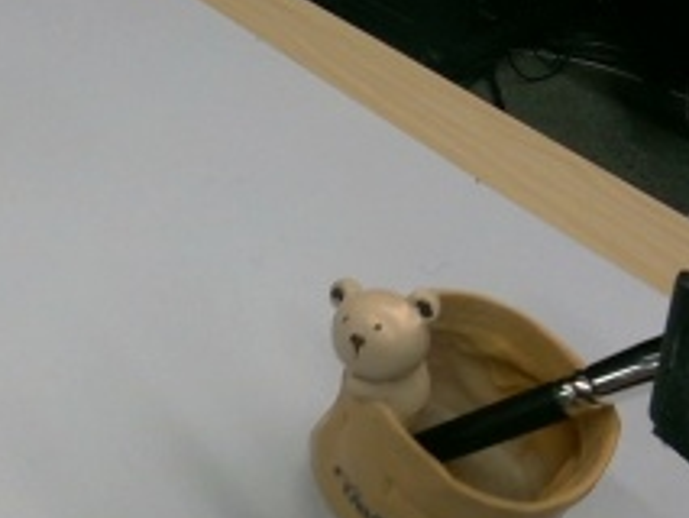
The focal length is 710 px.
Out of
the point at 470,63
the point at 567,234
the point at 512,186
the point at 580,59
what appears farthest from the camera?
the point at 580,59

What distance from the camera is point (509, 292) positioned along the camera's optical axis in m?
0.35

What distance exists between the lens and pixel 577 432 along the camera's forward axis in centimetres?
22.6

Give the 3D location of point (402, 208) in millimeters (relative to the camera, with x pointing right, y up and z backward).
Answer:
(30, 27, -388)

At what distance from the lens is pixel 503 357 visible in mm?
243

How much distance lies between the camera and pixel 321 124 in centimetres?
43.4

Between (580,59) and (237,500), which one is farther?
(580,59)

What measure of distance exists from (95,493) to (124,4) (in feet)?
1.30

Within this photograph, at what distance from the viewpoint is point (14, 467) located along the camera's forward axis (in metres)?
0.25

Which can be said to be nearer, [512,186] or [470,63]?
[512,186]

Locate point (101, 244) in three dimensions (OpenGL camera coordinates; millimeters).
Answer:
(-121, 7, -337)

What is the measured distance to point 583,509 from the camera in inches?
10.88

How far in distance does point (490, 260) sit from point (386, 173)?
80 mm

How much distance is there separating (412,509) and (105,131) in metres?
0.29

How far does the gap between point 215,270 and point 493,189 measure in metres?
0.17

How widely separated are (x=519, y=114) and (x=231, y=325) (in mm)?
1463

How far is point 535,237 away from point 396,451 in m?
0.21

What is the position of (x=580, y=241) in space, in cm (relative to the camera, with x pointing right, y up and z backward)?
(12.8, 1.0, -40.9)

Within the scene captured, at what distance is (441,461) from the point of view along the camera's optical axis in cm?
24.0

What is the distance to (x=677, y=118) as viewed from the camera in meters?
1.75

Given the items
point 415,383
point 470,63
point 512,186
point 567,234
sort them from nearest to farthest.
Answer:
point 415,383 → point 567,234 → point 512,186 → point 470,63

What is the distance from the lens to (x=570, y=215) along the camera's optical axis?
42.7cm

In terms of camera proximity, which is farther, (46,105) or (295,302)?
(46,105)
